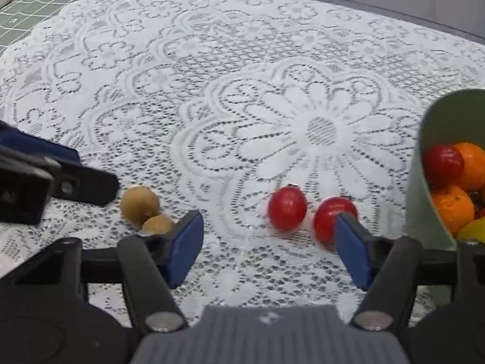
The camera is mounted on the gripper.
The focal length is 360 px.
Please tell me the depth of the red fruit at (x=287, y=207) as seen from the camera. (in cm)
approx. 23.3 centimeters

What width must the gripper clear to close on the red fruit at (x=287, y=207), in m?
approx. 0.026 meters

